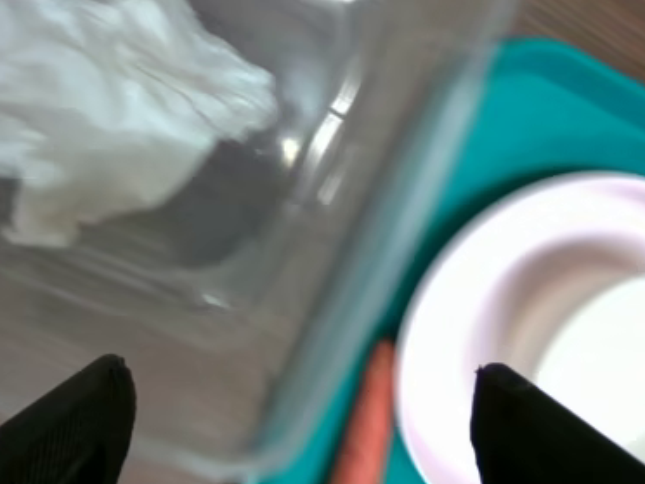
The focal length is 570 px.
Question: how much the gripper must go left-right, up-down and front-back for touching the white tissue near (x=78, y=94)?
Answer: Should be 7.8 centimetres to the left, 1.5 centimetres up and 11.7 centimetres forward.

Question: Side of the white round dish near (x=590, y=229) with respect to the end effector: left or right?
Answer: From what I can see, right.

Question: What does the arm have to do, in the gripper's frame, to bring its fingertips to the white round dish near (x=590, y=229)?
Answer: Measured from the fingertips in the gripper's own frame, the white round dish near (x=590, y=229) lies 13.7 centimetres to the right, 6.6 centimetres down and 16.2 centimetres forward.

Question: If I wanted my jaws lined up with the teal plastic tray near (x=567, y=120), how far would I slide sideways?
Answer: 12.5 centimetres to the right to line up with the teal plastic tray near (x=567, y=120).

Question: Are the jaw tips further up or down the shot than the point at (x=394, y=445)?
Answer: In the shot, the jaw tips appear further up.

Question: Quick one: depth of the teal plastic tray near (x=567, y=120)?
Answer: The camera is 26.7 centimetres from the teal plastic tray near (x=567, y=120).

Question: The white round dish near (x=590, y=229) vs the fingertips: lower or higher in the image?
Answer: In the image, the white round dish near (x=590, y=229) appears higher than the fingertips.

